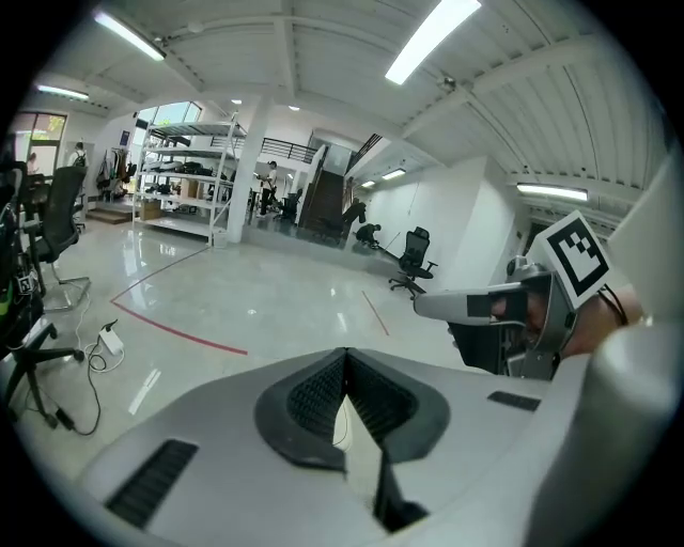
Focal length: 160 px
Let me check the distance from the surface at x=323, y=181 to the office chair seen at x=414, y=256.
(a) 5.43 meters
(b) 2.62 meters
a
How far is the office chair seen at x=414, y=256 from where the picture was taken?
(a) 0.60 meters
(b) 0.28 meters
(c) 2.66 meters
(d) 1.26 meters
c
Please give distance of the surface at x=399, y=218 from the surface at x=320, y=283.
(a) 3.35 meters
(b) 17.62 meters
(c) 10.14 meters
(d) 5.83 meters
a
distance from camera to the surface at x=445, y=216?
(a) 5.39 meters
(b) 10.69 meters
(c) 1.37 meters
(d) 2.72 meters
d
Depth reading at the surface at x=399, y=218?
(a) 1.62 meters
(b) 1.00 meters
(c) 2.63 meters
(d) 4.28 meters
d
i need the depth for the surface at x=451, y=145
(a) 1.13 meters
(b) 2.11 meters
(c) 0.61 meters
b
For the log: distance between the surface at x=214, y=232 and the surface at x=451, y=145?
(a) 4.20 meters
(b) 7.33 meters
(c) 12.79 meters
a
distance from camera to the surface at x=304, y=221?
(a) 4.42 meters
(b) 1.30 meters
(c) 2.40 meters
a
